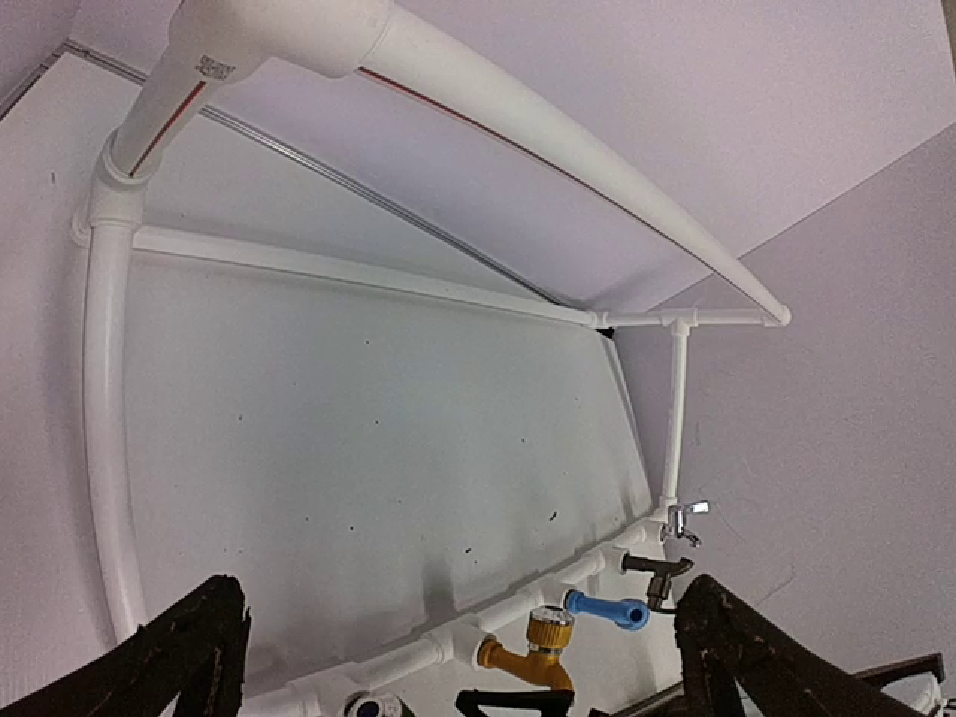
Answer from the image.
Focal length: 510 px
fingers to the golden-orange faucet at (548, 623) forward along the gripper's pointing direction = 18 centimetres.
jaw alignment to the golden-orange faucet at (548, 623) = Right: 7 centimetres; down: 27 centimetres.
